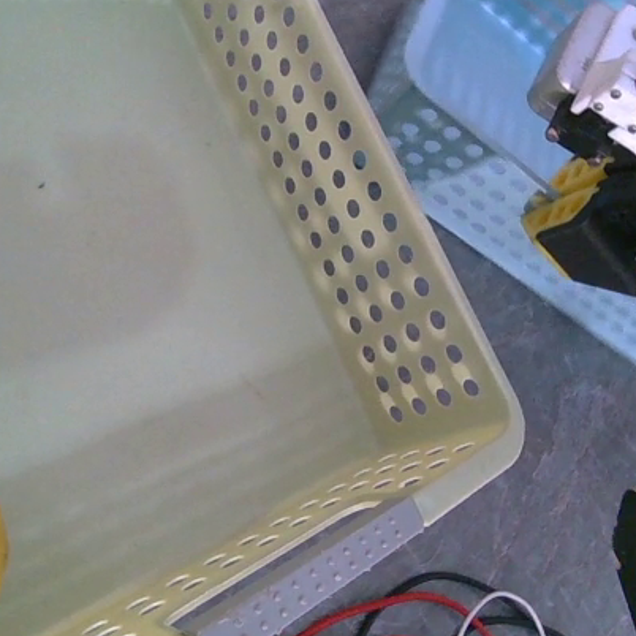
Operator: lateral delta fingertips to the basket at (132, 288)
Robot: Left: 7.4 cm
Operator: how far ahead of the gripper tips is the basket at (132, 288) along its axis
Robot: About 16.6 cm
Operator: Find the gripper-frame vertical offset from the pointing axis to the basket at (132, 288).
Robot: Down: 4.1 cm
